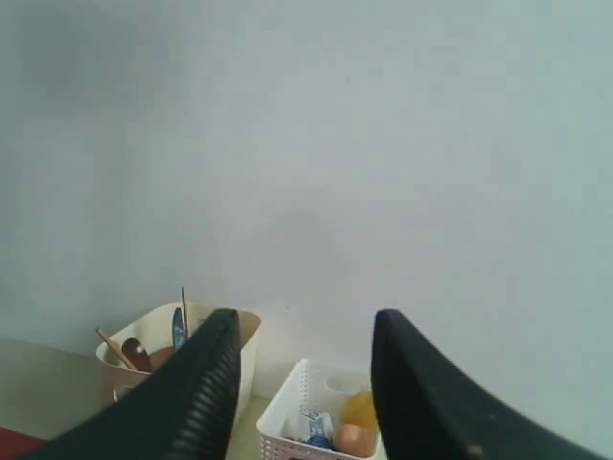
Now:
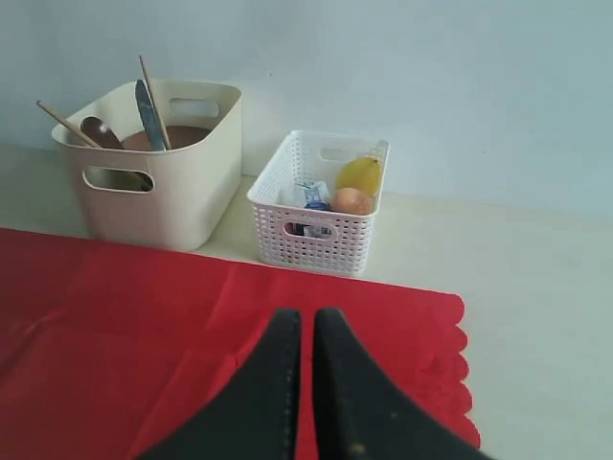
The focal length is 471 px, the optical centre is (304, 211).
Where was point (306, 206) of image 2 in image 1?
[310, 440]
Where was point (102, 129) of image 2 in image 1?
[139, 350]
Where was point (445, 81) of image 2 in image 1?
[439, 330]
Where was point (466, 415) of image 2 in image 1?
out of view
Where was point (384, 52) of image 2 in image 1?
[385, 300]
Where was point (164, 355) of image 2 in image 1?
out of view
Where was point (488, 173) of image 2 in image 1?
hidden
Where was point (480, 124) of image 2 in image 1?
[472, 371]
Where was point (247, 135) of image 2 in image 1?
[261, 358]
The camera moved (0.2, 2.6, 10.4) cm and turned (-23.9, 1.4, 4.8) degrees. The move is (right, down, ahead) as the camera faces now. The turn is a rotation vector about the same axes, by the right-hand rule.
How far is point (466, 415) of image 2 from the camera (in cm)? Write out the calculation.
In image 1: out of view, so can't triangulate
Depth ≈ 39.4 cm
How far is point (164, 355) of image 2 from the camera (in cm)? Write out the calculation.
In image 1: out of view, so can't triangulate
Depth ≈ 43.9 cm
